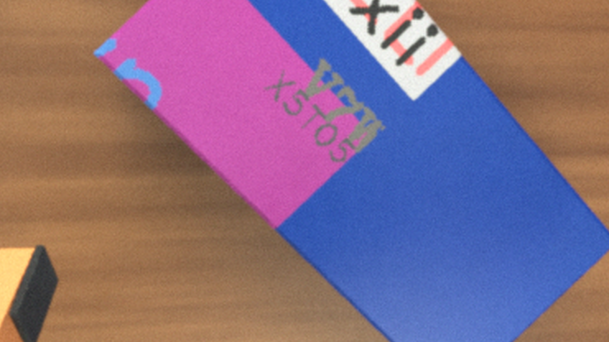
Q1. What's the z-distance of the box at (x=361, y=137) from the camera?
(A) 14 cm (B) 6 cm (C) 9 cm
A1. (A) 14 cm

